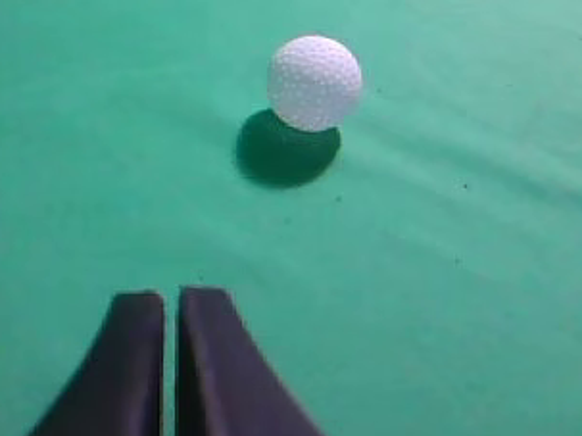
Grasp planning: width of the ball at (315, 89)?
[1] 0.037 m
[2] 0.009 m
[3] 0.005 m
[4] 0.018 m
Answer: [1]
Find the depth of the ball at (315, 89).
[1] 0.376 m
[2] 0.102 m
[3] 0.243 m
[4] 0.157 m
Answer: [1]
